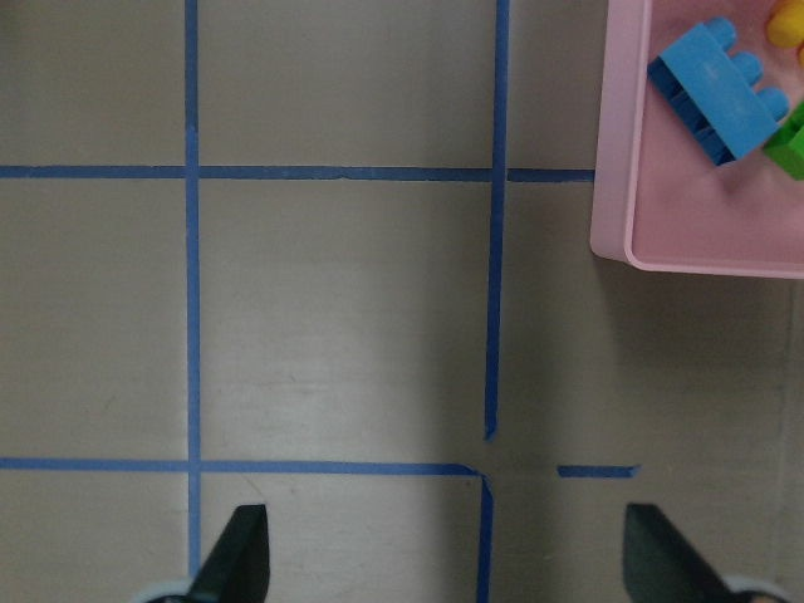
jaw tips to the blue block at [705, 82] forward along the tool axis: 10.9 inches
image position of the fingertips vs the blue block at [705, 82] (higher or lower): lower
